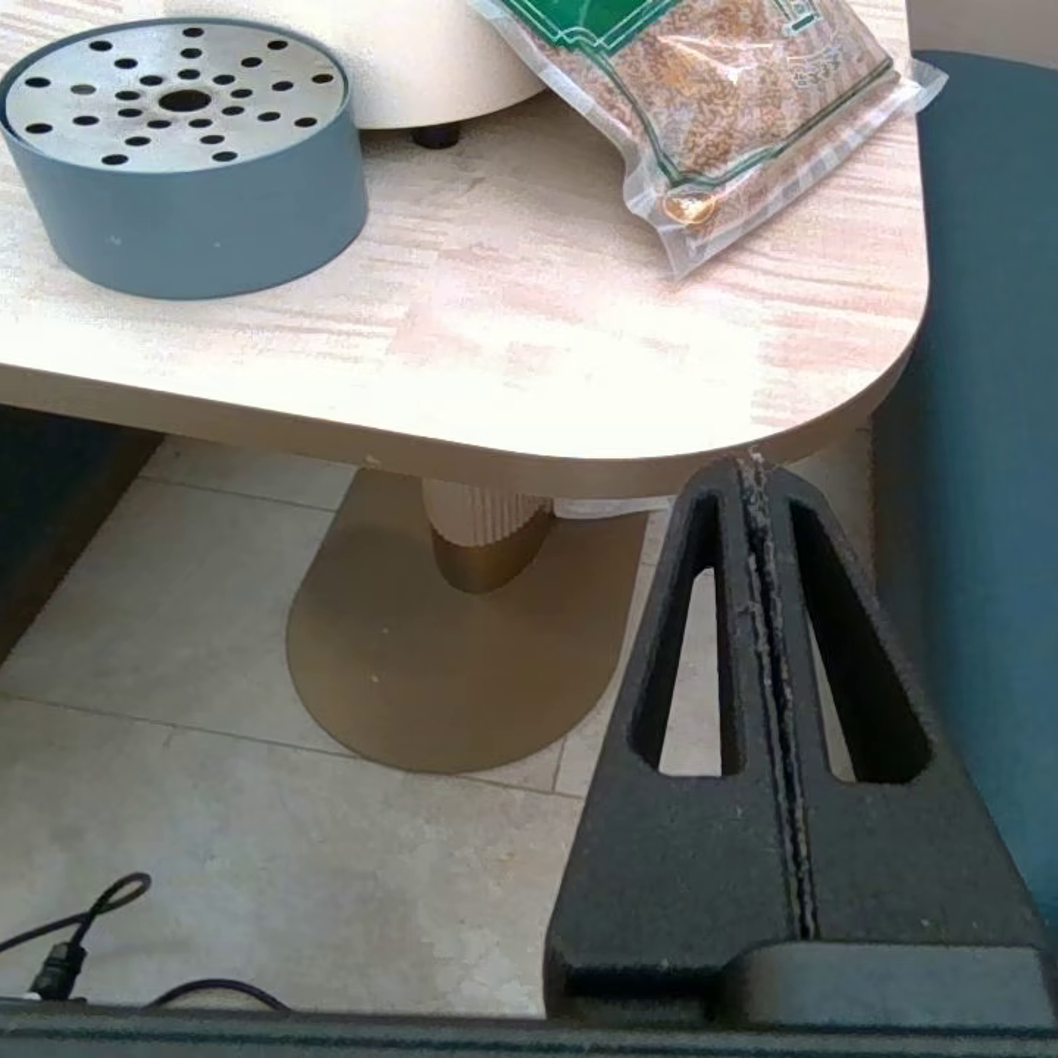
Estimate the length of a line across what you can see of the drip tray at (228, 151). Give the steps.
Physical size ≈ 11.3 cm
Endpoints: (23, 182), (357, 133)
Size in pixels = √((357 − 23)² + (182 − 133)²) = 338 px
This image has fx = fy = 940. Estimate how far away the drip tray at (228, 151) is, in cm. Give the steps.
Distance from the camera = focal length × physical size / size in pixels = 940 × 11.3 / 338 = 31.4 cm
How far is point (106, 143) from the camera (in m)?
0.31
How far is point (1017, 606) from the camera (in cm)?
66.0
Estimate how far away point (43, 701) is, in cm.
95.8
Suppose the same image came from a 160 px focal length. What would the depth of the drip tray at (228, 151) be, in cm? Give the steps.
Distance from the camera = focal length × physical size / size in pixels = 160 × 11.3 / 338 = 5.3 cm
